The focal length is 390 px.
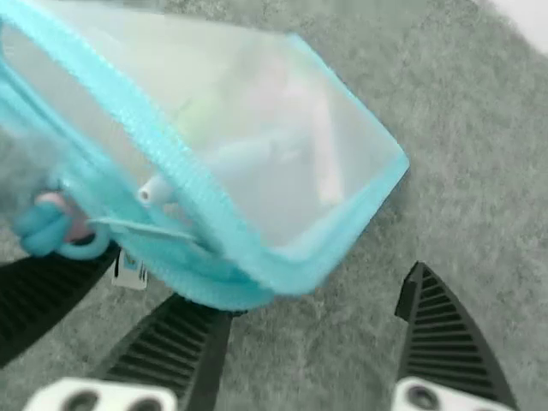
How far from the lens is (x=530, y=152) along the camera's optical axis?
0.295 meters

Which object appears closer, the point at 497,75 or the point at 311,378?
the point at 311,378

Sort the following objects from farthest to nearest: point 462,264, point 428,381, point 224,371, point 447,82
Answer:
point 447,82, point 462,264, point 224,371, point 428,381

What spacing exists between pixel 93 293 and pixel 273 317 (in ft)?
0.340

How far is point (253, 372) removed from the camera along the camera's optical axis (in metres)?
0.216

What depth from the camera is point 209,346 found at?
0.316ft

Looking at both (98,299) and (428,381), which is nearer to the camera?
(428,381)

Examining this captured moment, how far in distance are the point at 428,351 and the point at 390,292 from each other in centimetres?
15.7

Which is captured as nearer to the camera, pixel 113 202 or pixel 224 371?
pixel 113 202

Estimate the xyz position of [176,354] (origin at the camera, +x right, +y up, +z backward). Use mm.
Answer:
(-25, -35, -92)

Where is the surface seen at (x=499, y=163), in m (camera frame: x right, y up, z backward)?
(0.162, 0.032, -0.288)

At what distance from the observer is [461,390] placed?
0.077 metres

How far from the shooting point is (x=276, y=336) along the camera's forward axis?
22.4cm

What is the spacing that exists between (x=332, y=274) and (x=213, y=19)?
0.707 feet

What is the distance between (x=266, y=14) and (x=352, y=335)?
0.249m

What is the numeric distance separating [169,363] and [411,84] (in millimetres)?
283

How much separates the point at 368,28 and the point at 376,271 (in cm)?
20.2

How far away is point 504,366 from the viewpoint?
0.234 m

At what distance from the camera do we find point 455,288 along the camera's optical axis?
247 mm

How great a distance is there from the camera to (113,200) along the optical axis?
9.7 cm

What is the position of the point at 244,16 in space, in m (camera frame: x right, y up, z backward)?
(-0.029, 0.149, -0.306)

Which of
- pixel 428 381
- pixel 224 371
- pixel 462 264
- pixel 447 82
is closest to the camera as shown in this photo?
pixel 428 381

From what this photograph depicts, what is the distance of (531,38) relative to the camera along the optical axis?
33.3 centimetres
